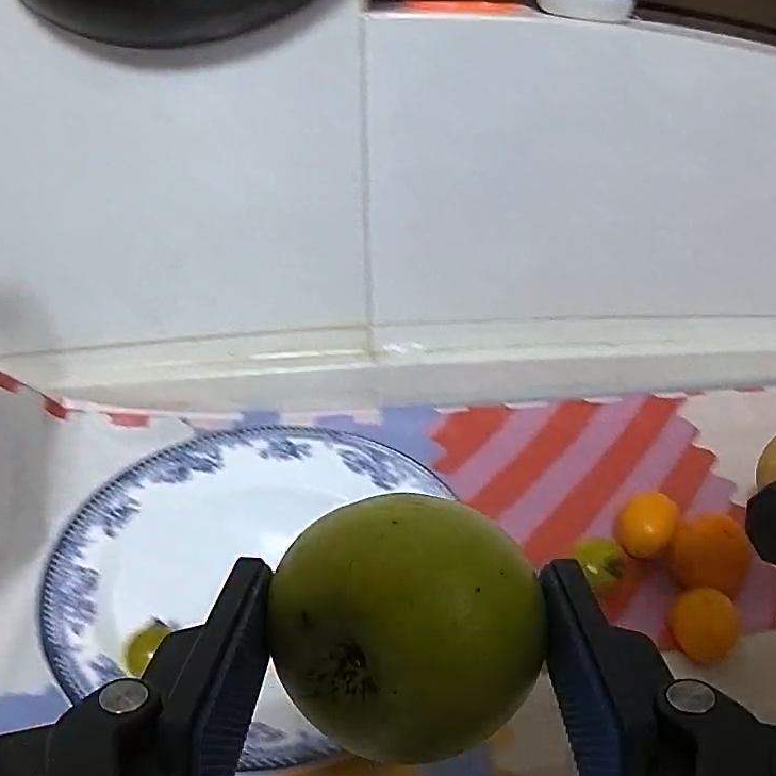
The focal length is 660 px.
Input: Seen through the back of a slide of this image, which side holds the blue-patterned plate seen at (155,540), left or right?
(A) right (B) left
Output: (A) right
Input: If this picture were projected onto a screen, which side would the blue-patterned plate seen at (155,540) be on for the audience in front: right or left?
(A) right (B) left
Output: (B) left
